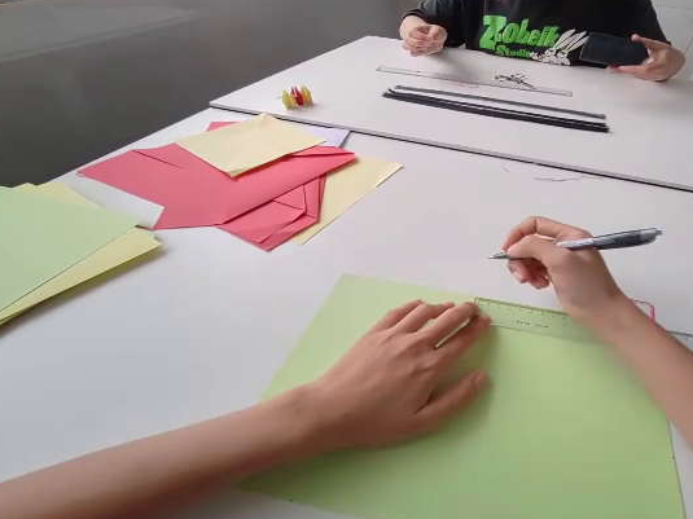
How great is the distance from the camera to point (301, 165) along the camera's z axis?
0.555 meters

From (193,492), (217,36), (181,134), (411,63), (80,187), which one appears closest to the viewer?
(193,492)

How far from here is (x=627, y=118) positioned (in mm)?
588

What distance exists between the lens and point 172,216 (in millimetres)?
514

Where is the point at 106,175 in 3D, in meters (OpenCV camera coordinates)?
(-0.283, -0.142, 0.589)

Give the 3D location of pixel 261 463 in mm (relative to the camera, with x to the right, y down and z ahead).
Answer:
(-43, 156, 289)

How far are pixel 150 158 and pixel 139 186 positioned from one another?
7.3 centimetres

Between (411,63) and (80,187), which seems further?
(411,63)

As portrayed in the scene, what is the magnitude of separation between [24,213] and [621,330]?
1.961 ft

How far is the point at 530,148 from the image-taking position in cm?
53.5

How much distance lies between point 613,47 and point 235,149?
649mm

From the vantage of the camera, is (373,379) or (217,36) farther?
(217,36)

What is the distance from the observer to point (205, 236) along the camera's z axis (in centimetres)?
48.3

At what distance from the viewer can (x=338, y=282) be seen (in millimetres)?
413

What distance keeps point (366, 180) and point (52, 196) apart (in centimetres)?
34.2

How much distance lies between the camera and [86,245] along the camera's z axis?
48.4cm

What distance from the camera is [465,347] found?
0.323 metres

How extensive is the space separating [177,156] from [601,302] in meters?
0.566

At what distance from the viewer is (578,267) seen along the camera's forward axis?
0.271 m

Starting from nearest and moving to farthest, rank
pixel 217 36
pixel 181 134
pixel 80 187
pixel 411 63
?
pixel 80 187, pixel 181 134, pixel 411 63, pixel 217 36

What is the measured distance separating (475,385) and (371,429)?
0.081m

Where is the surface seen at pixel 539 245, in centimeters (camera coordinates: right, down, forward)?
(14.3, -1.1, 28.5)
